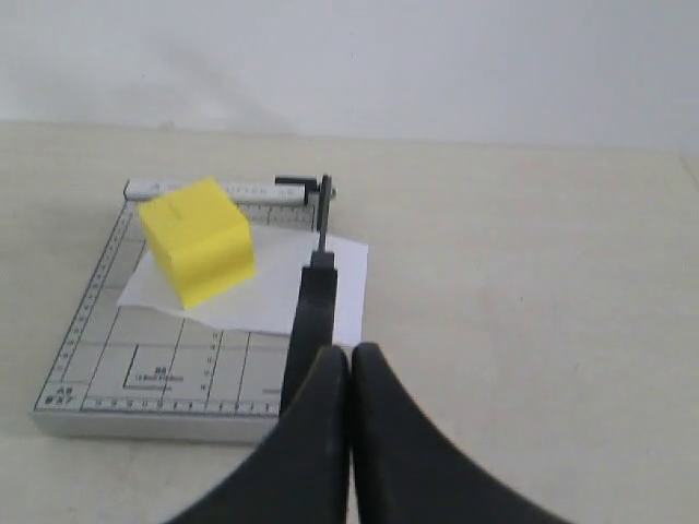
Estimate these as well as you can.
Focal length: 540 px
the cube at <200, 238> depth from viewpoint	15 in
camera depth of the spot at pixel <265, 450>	3 in
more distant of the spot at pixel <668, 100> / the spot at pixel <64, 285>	the spot at pixel <668, 100>
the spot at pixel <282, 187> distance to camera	19 in
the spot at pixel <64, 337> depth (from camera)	15 in
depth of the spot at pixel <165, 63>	22 in
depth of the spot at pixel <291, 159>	23 in
